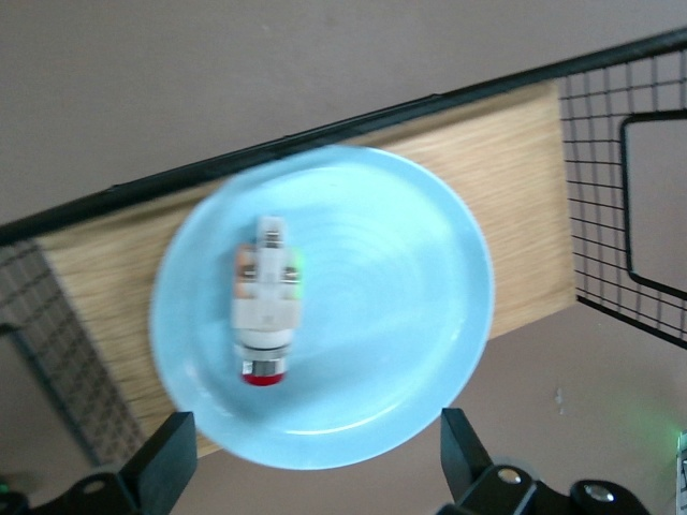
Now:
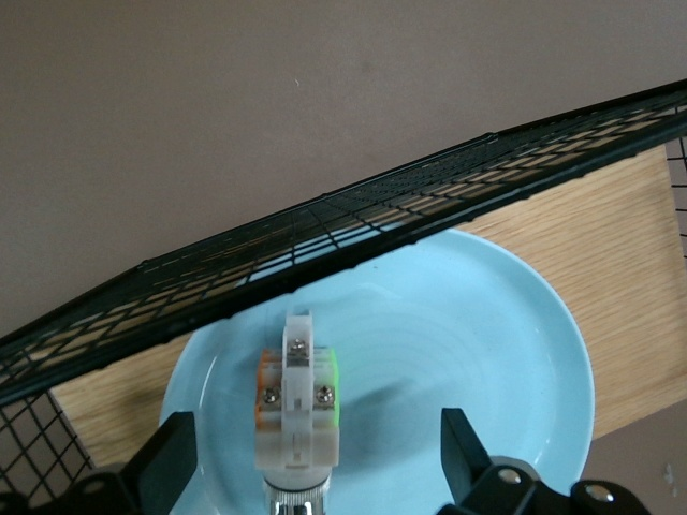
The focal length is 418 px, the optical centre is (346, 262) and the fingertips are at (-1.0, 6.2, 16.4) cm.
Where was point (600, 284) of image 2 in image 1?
[506, 214]
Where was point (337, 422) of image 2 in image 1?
[300, 296]
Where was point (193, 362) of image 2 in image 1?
[182, 250]
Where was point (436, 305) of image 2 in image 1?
[379, 219]
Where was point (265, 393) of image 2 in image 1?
[243, 269]
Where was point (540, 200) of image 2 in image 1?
[464, 142]
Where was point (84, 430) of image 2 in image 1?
[83, 306]
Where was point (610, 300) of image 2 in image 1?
[512, 228]
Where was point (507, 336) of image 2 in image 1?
[432, 249]
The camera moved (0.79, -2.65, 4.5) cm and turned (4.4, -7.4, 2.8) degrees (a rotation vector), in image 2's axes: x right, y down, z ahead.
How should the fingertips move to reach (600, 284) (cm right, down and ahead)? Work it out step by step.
Same point in image 1: (506, 214)
Lens distortion: small
With the camera's turn undone = (506, 214) rotated by (-4.4, 7.4, -2.8) degrees = (568, 235)
Disparity in y = 235 - 284 = -49 px
Pixels from centre = 235 - 262 = -27 px
Depth = (focal length * move down - pixels from centre * move ahead) / disparity = (418 * (-2.65) - (-27) * 4.5) / (-49) = (-1107.7 - (-121.5)) / (-49) = -986.2 / (-49) = 20.1 cm
Right of the camera = (x - centre x) * depth / focal length = (600 - 346) * 20.1 / 418 = 12.2 cm
Down from the camera = (y - centre y) * depth / focal length = (284 - 262) * 20.1 / 418 = 1.1 cm
Offset = (right, down, depth) - fingertips = (12.2, 1.1, 20.1) - (-1.0, 6.2, 16.4) = (13.2, -5.1, 3.7) cm
Between the fingers? no
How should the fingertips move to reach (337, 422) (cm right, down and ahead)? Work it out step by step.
Same point in image 1: (300, 296)
Lens distortion: small
With the camera's turn undone = (300, 296) rotated by (-4.4, 7.4, -2.8) degrees = (357, 329)
Disparity in y = 329 - 422 = -93 px
Pixels from centre = 329 - 262 = 67 px
Depth = (focal length * move down - pixels from centre * move ahead) / disparity = (418 * (-2.65) - 67 * 4.5) / (-93) = (-1107.7 - 301.5) / (-93) = -1409.2 / (-93) = 15.2 cm
Right of the camera = (x - centre x) * depth / focal length = (337 - 346) * 15.2 / 418 = -0.3 cm
Down from the camera = (y - centre y) * depth / focal length = (422 - 262) * 15.2 / 418 = 5.8 cm
Offset = (right, down, depth) - fingertips = (-0.3, 5.8, 15.2) - (-1.0, 6.2, 16.4) = (0.7, -0.4, -1.2) cm
Between the fingers? yes
